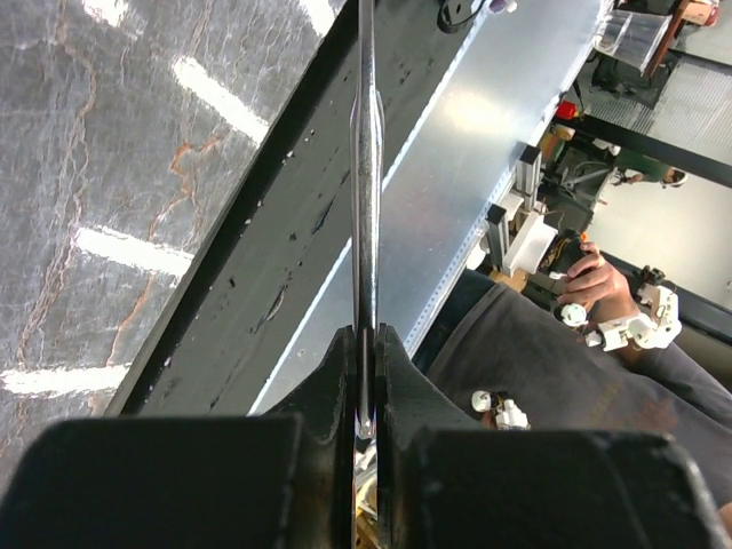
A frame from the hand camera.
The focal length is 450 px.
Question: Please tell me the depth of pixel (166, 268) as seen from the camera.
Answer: 0.215 metres or so.

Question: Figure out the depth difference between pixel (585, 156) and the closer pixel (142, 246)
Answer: Estimated 4.576 metres.

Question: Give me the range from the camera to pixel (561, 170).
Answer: Close to 4.863 metres.

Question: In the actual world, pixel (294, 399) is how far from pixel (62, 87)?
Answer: 0.131 metres or so.

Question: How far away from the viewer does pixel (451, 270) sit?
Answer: I'd say 0.708 metres.

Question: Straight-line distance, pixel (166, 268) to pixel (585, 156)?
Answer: Roughly 5.298 metres in a straight line.

